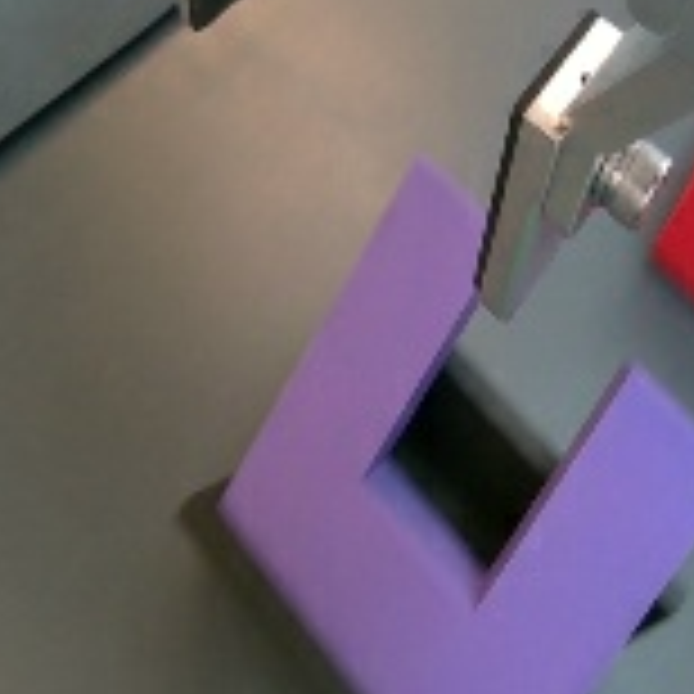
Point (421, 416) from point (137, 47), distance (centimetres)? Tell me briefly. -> Measured in 3D, the distance from point (421, 416) to point (137, 47) is 18.4 cm.
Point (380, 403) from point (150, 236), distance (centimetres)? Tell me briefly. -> Measured in 3D, the distance from point (380, 403) to point (150, 236) is 12.8 cm.
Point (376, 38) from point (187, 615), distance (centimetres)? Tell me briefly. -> Measured in 3D, the distance from point (376, 38) to point (187, 615) is 21.8 cm.
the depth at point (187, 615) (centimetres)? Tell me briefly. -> The distance between the lens and point (187, 615) is 23.2 cm.
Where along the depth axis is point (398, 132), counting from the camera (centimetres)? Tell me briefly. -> Point (398, 132) appears at a camera distance of 31.9 cm.
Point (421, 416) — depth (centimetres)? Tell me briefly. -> The range from the camera to point (421, 416) is 24.9 cm.
